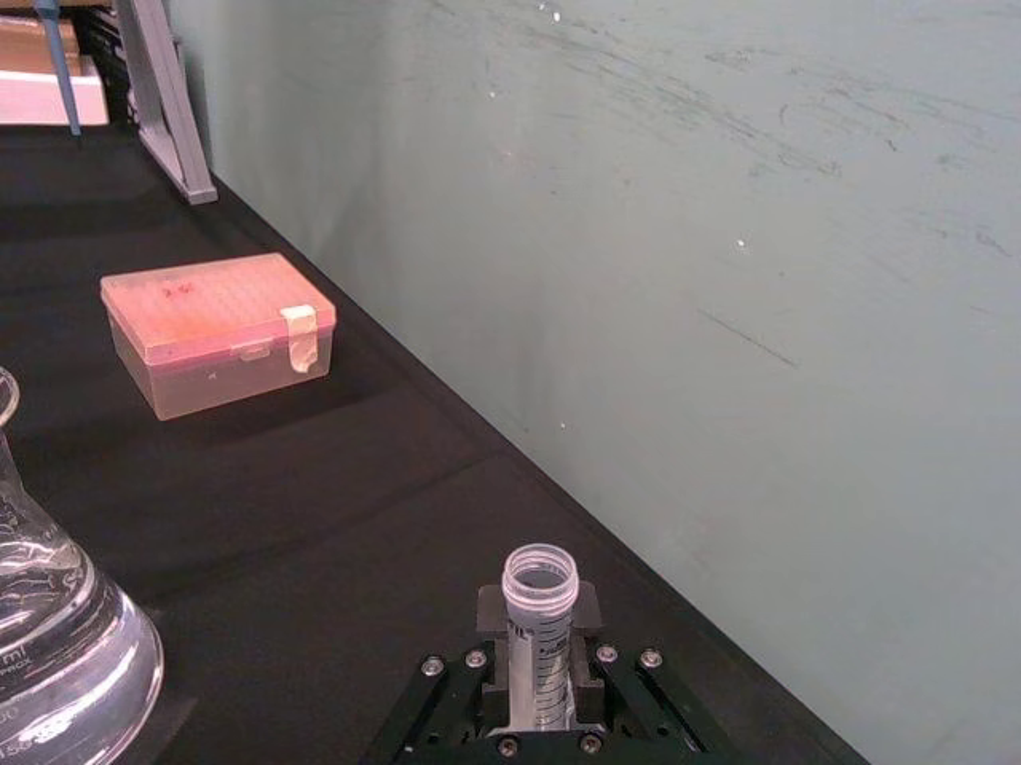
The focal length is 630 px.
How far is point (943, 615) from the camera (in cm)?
60.0
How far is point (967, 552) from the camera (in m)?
0.57
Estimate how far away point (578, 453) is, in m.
0.90
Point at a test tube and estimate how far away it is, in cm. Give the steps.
Position in the image: (540, 572)
Endpoints: (508, 637), (568, 637)
Span in pixels = 568 - 508 = 60 px
Physical span ≈ 1.4 cm
Distance = focal length * physical span / span in pixels = 630 * 1.4 / 60 = 14.7 cm
